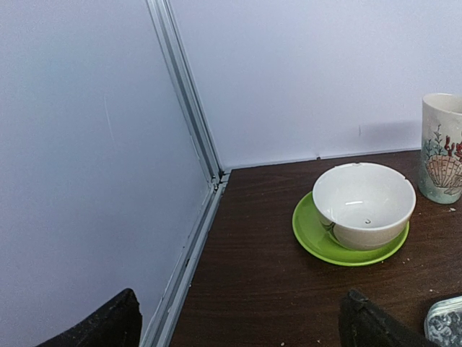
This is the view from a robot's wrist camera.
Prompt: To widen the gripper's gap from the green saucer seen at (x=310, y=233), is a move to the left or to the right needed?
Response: Left.

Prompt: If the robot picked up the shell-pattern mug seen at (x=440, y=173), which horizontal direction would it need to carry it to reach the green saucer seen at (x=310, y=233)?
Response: Left.

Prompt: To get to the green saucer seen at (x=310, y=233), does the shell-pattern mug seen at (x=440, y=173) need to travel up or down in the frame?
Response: Down.

